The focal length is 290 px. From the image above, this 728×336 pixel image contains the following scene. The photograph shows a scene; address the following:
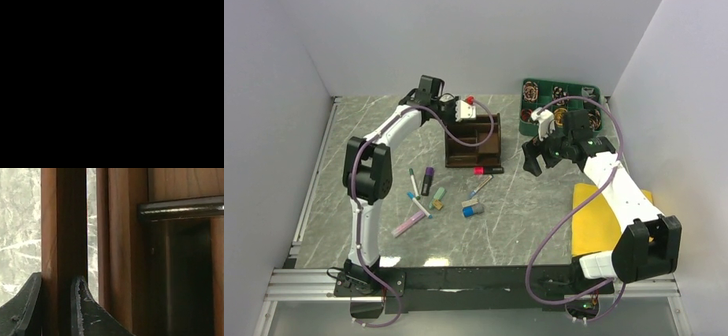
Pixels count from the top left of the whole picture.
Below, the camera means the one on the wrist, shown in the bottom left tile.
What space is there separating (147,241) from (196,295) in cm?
3.9

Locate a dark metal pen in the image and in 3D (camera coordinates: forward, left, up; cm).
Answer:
[223, 206], at (13.2, -4.7, 2.0)

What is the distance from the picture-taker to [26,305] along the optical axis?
0.319 feet

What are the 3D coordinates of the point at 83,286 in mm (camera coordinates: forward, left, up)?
(126, 12, -15)

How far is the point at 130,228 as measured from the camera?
13.3 centimetres

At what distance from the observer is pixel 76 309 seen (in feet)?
0.32

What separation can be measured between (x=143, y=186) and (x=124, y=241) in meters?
0.04

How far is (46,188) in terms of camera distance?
12.7 cm

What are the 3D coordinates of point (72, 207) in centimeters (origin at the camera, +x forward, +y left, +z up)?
(14.0, 1.9, 2.2)

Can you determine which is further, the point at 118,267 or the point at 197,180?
the point at 197,180

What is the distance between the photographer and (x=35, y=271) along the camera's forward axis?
11.85 inches

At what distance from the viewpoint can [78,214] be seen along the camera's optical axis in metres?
0.15

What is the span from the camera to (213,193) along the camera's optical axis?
0.16 metres

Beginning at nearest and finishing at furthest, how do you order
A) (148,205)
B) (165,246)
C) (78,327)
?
(78,327) → (148,205) → (165,246)

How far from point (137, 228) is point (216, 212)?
0.04m

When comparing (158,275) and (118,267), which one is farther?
(158,275)

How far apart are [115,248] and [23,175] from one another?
220 millimetres

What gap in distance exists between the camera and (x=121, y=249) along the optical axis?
13.2cm
